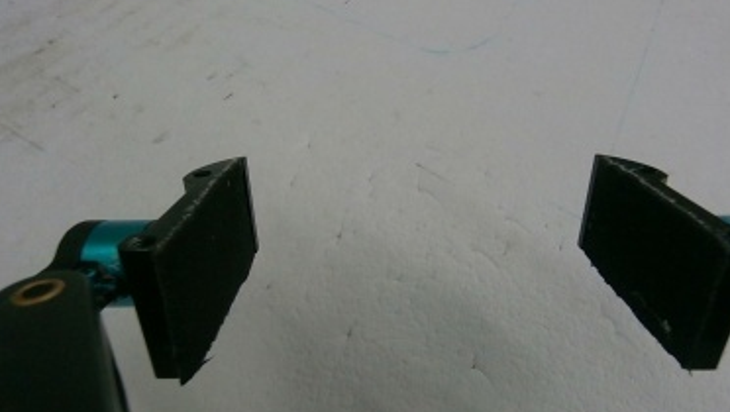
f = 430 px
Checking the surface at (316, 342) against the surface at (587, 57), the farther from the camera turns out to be the surface at (587, 57).
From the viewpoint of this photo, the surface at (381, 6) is 22.1 centimeters away.
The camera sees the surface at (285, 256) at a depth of 13.9 centimeters.
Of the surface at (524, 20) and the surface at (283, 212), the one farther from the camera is the surface at (524, 20).
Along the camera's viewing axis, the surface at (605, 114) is 18.4 centimeters out.
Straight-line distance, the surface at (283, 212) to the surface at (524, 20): 16.8 centimeters.
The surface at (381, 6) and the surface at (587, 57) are 10.8 centimeters apart.
